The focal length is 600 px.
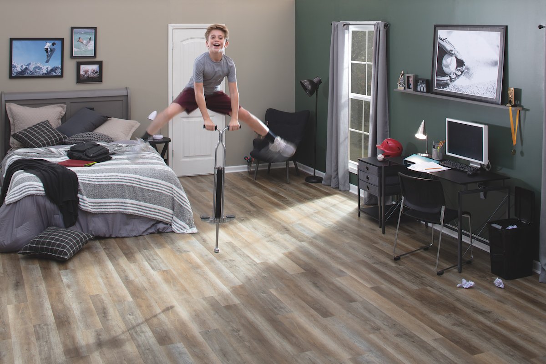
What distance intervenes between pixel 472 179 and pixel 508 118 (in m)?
0.63

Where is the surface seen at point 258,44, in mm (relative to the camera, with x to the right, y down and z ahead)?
(-214, -1984, 8641)

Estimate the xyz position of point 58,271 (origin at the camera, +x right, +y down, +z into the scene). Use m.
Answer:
(-1.84, 0.77, 5.11)

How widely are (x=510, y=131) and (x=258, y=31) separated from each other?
441cm

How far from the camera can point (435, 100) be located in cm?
613

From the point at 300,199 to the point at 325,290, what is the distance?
8.85 ft

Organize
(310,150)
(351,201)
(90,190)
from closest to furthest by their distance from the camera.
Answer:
(90,190) → (351,201) → (310,150)

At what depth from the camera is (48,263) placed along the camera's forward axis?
530 centimetres

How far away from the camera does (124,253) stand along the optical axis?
559 centimetres

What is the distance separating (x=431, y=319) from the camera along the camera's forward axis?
14.1 feet

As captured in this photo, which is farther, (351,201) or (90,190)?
(351,201)

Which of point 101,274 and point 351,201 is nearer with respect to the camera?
point 101,274

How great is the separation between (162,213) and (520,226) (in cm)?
339

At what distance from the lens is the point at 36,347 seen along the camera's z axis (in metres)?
3.83

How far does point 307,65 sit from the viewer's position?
8578mm

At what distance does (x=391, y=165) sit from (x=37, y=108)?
4385 mm

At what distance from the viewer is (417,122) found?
6402mm

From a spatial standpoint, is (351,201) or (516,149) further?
(351,201)

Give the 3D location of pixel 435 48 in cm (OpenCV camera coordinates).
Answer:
(162, -134, 597)

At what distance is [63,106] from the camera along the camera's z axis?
7.60 m

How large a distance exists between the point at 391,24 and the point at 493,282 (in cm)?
313

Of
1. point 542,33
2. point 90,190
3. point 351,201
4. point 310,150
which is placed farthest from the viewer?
point 310,150

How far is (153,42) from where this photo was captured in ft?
26.5
